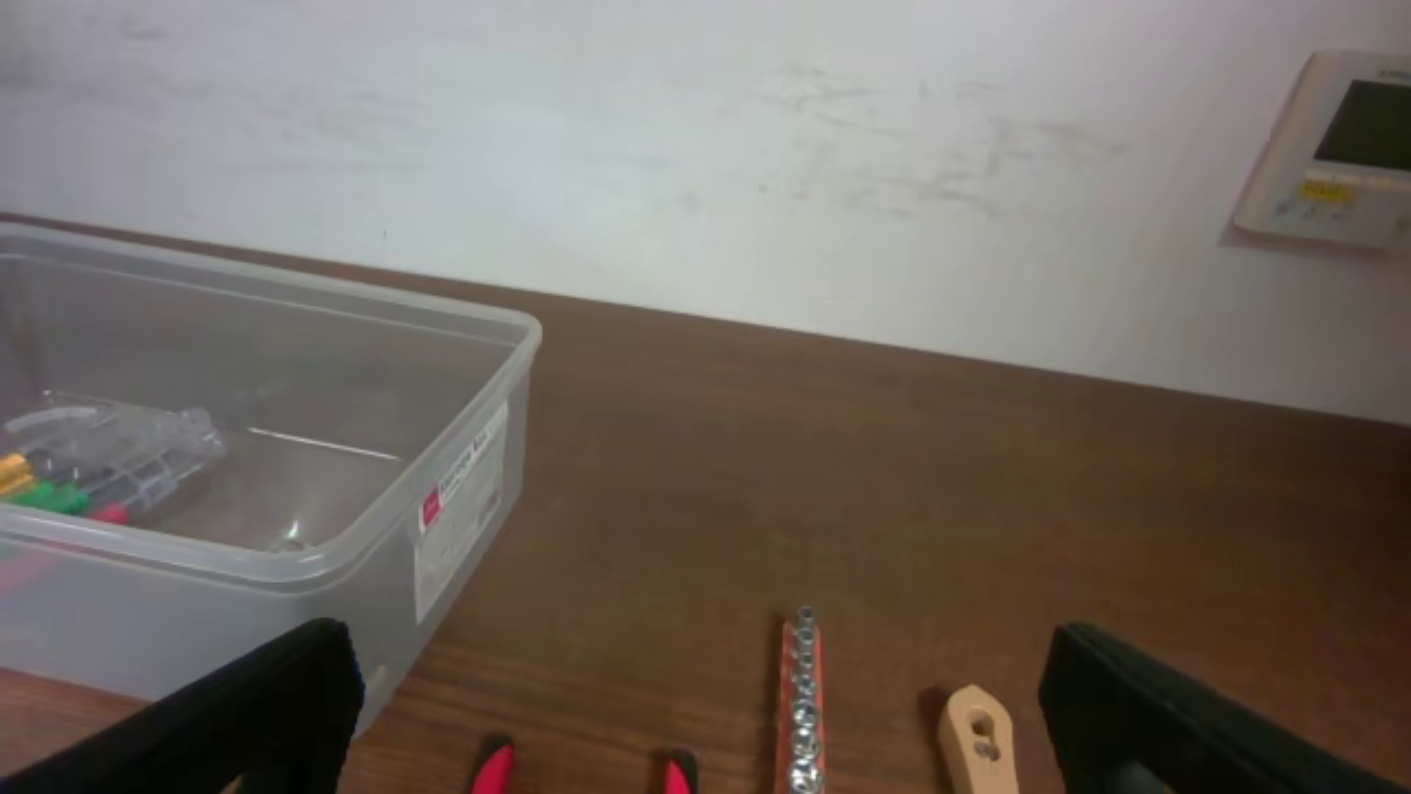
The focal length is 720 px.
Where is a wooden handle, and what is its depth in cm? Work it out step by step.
Position in the image: (977, 728)
Edges: (940, 745), (1010, 737)
Apparent size = sqrt((1010 - 940)^2 + (745 - 737)^2) = 70 px
Real size ≈ 2.6 cm
Distance = focal length * real size / apparent size = 720 * 2.6 / 70 = 26.7 cm
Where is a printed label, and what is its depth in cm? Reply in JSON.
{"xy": [457, 508], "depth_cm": 28.0}
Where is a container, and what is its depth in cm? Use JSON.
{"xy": [316, 395], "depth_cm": 38.7}
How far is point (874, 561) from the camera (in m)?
0.376
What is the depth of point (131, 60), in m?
0.590
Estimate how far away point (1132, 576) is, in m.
0.389
